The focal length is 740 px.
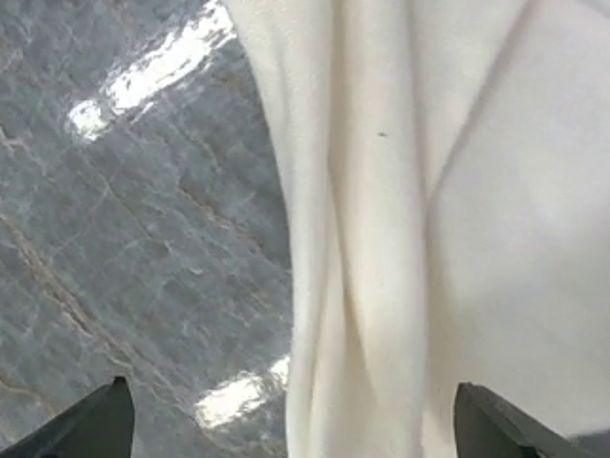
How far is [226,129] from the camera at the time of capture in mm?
227

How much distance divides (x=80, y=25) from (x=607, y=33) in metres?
0.15

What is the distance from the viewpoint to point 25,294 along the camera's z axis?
0.25 meters

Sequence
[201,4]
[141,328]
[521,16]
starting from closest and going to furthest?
[521,16], [201,4], [141,328]

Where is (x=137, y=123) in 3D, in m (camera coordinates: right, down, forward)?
(-0.052, -0.032, 0.233)

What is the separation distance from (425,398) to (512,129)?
0.08 m

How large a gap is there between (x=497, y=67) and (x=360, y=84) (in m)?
0.04

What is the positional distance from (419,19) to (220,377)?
4.96 inches

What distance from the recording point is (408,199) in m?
0.20

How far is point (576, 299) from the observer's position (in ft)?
0.67

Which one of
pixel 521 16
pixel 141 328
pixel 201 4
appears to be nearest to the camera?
pixel 521 16

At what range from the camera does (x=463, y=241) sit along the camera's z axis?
0.21m

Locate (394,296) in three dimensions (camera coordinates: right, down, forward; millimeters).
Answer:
(25, 19, 205)

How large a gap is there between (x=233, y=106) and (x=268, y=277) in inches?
2.07

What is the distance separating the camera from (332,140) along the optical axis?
0.670 ft

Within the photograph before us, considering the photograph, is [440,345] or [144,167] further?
[144,167]

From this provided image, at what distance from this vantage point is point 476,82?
20.4cm

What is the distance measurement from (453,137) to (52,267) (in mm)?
139

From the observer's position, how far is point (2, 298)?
0.26m

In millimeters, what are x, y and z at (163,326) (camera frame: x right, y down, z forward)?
(-47, 33, 244)

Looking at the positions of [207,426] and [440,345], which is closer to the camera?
[440,345]

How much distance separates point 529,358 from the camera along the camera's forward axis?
210 millimetres

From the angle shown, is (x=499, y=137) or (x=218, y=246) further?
(x=218, y=246)
